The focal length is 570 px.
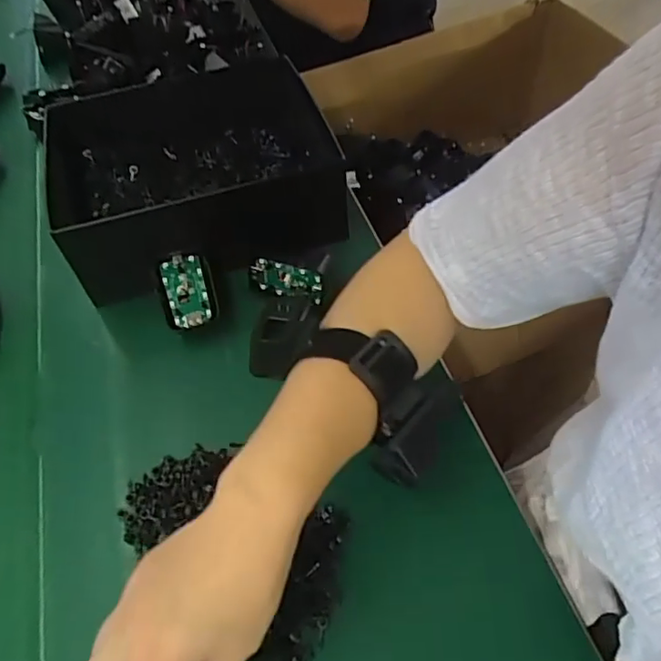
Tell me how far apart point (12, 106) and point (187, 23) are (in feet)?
0.785

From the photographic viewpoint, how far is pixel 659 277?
22.9 centimetres

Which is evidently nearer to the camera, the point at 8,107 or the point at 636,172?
the point at 636,172

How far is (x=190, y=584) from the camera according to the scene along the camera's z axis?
265 millimetres

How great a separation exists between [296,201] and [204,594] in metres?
0.314

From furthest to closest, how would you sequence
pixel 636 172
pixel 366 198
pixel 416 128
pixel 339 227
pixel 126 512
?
pixel 416 128, pixel 366 198, pixel 339 227, pixel 126 512, pixel 636 172

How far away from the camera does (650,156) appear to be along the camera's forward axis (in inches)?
8.44

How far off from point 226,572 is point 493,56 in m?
0.899

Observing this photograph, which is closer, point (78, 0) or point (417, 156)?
point (78, 0)

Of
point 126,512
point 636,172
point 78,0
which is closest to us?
point 636,172

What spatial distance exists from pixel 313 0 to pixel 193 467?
62.3cm

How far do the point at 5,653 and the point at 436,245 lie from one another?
1.269 feet

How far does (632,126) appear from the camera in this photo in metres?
0.222

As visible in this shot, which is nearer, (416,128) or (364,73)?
(364,73)

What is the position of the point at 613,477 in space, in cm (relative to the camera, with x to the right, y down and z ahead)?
(12.2, 6.3, 24.3)

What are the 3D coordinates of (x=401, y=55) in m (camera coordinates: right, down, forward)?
(0.106, -0.408, 0.852)

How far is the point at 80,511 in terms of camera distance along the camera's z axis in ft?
2.274

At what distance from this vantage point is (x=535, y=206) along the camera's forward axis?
26.7cm

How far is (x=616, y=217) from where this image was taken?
0.236 meters

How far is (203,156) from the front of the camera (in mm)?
571

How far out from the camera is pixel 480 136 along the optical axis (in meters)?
1.043

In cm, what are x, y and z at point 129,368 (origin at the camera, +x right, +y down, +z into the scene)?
(-15.5, 2.9, 44.4)

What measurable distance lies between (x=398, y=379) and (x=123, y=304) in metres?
0.261
